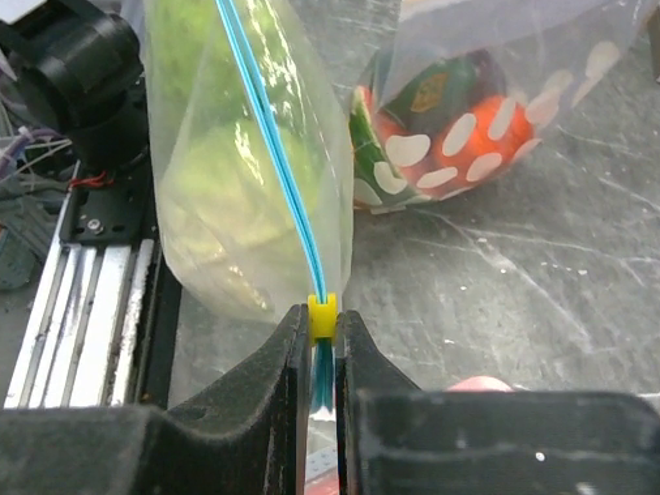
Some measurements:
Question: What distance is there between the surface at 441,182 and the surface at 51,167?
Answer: Around 0.999 meters.

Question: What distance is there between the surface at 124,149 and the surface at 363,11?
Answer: Around 0.319 meters.

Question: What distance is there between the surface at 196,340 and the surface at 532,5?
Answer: Around 0.317 meters.

